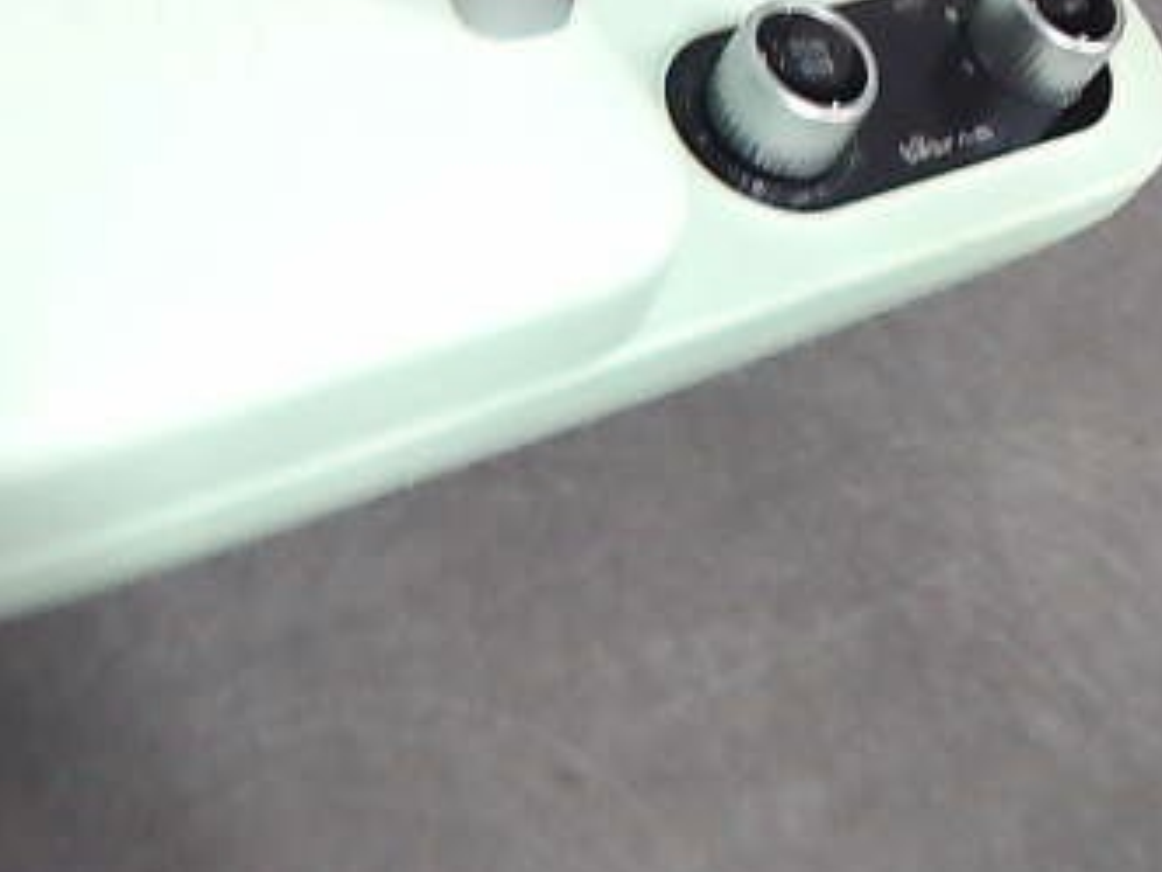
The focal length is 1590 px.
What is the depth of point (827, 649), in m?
0.37
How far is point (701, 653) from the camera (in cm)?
36.1
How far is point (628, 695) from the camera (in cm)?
35.1
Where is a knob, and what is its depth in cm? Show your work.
Position in the image: (799, 78)
Opposite edges: (750, 166), (833, 11)
Size in pixels = √((833 − 750)² + (166 − 11)²) = 176 px
Physical size ≈ 3.9 cm
Depth = focal length × physical size ÷ size in pixels = 1590 × 3.9 ÷ 176 = 35.2 cm
